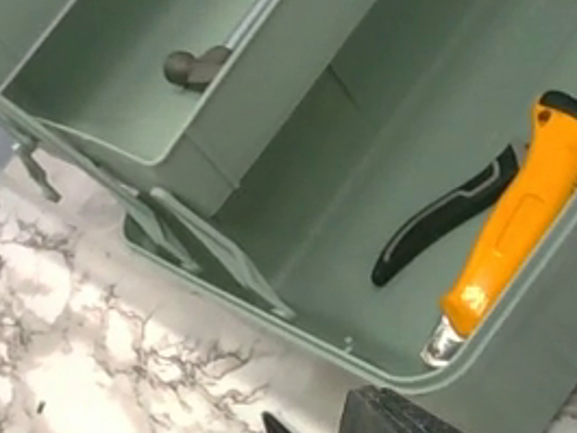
Which has the larger depth value, the surface at <521, 394> or the surface at <271, 244>?
the surface at <271, 244>
Is the camera more than 29 centimetres away from the surface at <225, 333>? Answer yes or no.
yes
Could you estimate how far the surface at <440, 407> is from the camera?
31.3 centimetres
Compute the depth of the surface at <114, 347> in camera coordinates.
55.8 centimetres
how far away is the surface at <286, 151> from the camera in this shot
49.6 centimetres
